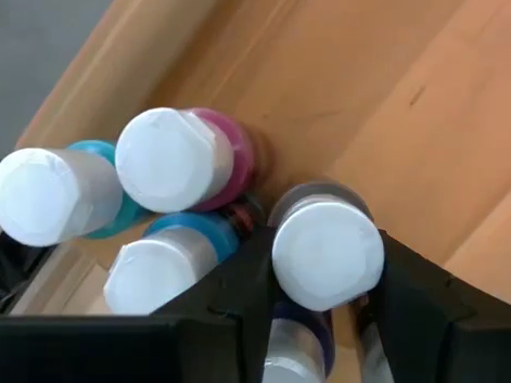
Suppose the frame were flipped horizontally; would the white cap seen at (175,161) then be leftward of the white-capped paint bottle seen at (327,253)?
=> No
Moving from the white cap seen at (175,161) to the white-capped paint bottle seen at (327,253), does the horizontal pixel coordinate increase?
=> Yes
